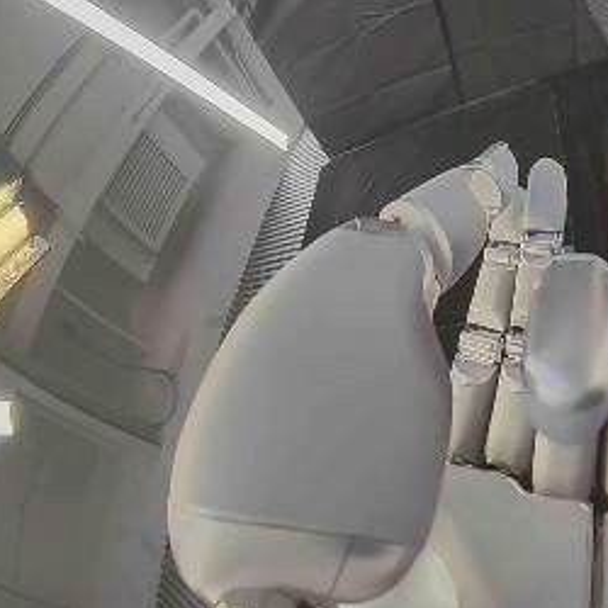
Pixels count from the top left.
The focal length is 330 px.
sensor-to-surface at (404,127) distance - 1.3 meters
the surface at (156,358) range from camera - 1.7 meters
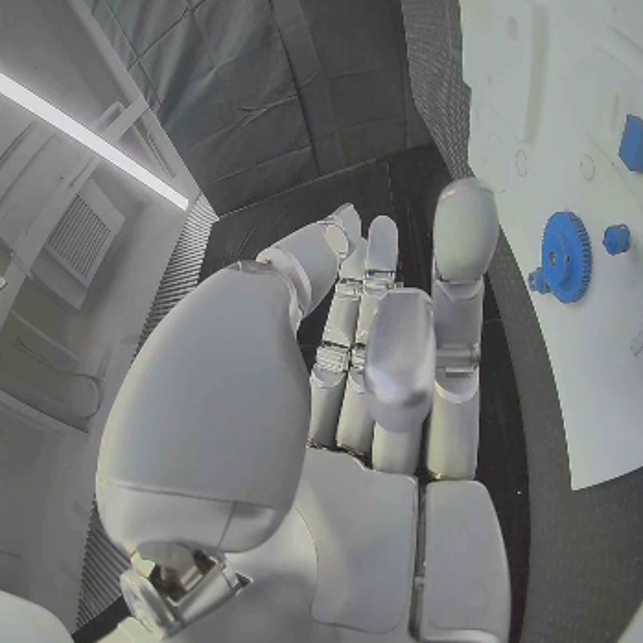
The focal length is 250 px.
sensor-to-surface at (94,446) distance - 1.0 meters
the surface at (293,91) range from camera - 0.9 meters
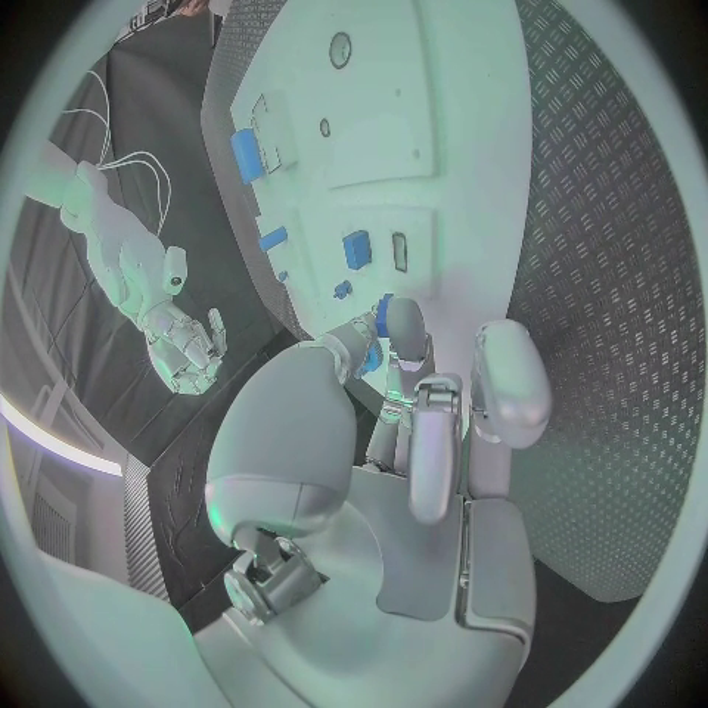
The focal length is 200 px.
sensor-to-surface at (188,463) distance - 0.8 meters
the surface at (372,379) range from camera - 0.3 meters
